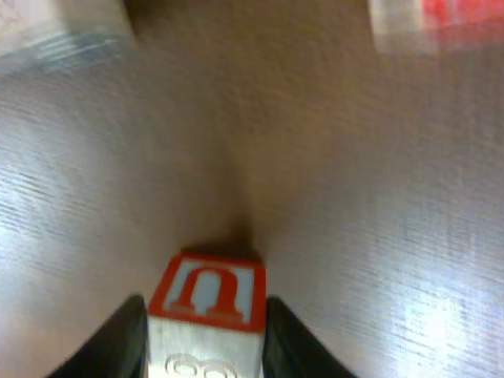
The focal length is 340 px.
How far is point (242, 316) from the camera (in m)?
0.084
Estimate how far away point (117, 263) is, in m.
0.118
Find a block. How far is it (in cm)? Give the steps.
Pixel: (207, 311)
Edge pixels: (148, 316), (265, 316)
Span in the image = 265 − 148 = 117 px
True span ≈ 2.9 cm
Distance from the camera = focal length × true span / span in the image = 340 × 2.9 / 117 = 8.4 cm
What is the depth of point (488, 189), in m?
0.084
